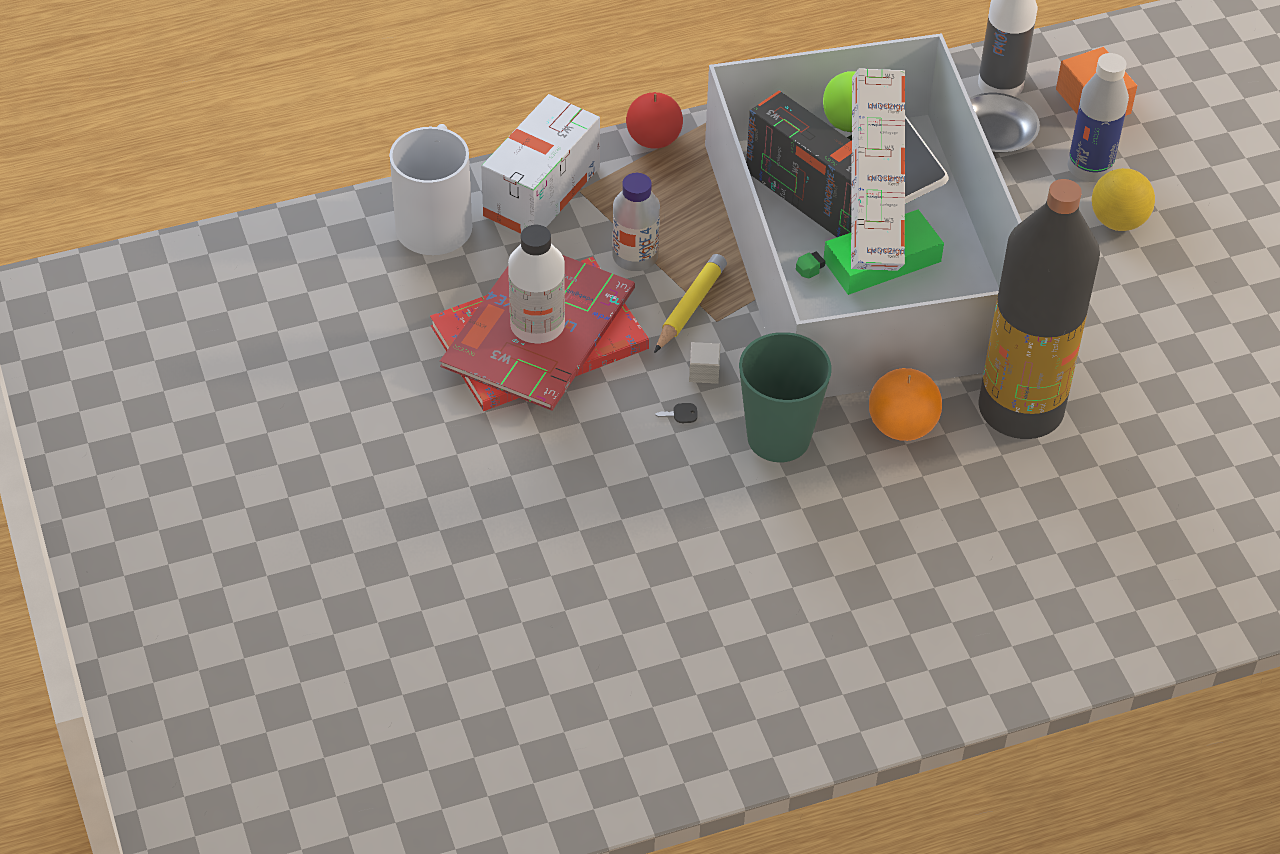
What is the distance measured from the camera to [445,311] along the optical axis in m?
2.694

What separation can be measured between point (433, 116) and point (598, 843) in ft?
6.869

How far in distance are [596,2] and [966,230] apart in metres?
1.710

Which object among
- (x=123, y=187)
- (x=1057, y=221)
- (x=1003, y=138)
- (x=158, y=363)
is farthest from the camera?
(x=123, y=187)

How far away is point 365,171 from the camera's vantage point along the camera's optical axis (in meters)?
4.112

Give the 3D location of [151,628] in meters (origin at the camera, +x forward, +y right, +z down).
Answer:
(2.454, -0.462, 0.190)

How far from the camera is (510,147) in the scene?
9.060 ft

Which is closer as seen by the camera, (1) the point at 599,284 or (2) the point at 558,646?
(2) the point at 558,646

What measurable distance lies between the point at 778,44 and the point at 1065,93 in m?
1.436

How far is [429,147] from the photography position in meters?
2.753

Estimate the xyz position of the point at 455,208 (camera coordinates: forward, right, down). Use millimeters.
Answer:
(2726, -194, -229)

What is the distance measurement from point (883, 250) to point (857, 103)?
154 millimetres

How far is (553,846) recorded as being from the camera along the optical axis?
7.585ft

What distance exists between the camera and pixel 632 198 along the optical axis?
268.5 centimetres

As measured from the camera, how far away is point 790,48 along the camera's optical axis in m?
4.312

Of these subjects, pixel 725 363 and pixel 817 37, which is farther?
pixel 817 37

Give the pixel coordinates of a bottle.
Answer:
[536, 287]

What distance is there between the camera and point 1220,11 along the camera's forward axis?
303.5cm
